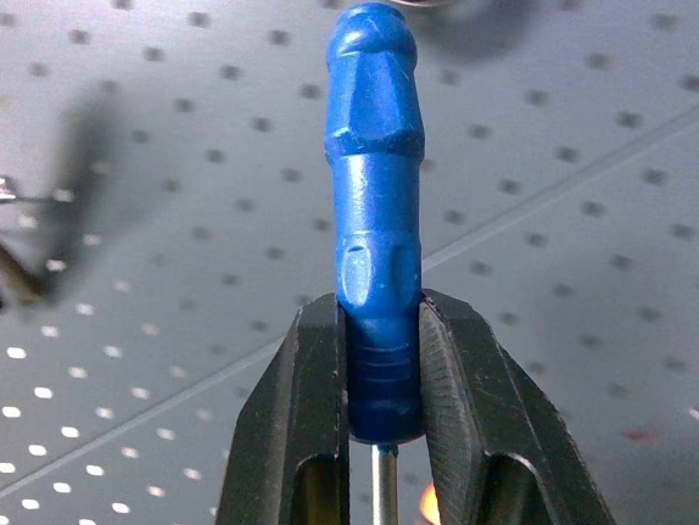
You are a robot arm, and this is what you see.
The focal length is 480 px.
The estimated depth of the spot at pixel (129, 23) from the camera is 0.205 m.
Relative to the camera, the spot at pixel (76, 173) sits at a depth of 0.221 m.
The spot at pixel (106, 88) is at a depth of 0.211 m.
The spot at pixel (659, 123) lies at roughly 0.195 m from the camera.
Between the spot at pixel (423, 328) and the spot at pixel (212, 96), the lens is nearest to the spot at pixel (423, 328).
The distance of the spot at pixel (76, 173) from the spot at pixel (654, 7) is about 0.255 m.
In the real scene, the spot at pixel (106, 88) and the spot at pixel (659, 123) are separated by 0.236 m, point to point.
